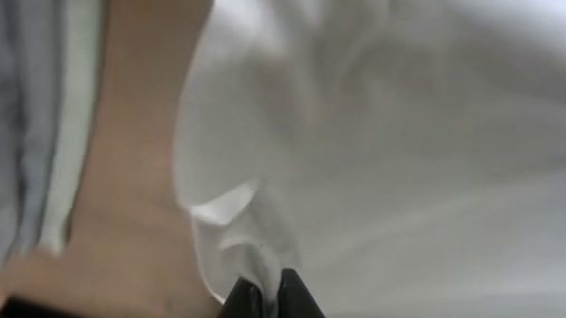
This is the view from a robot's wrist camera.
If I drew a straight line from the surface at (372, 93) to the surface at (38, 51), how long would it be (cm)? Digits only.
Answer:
15.7
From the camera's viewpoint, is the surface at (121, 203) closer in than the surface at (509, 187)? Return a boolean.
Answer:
False
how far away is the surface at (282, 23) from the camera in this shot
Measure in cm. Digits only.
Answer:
15.8
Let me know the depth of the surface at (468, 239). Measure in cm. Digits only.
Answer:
20.1
